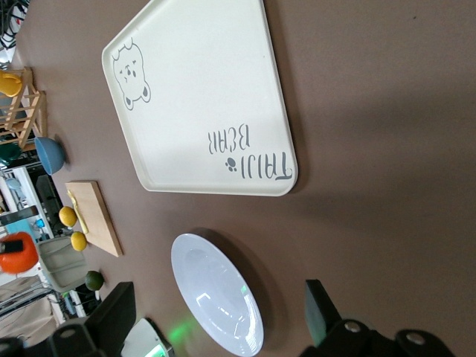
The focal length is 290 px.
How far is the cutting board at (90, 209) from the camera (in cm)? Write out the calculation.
True size ≈ 24.2 cm
Edges: (80, 181), (107, 251)
Apparent size = √((107 − 80)² + (251 − 181)²) = 75 px
Distance = focal length × true size ÷ apparent size = 290 × 24.2 ÷ 75 = 93.6 cm
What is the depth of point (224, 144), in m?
0.375
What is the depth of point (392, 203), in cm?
24.8
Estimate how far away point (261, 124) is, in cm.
32.0
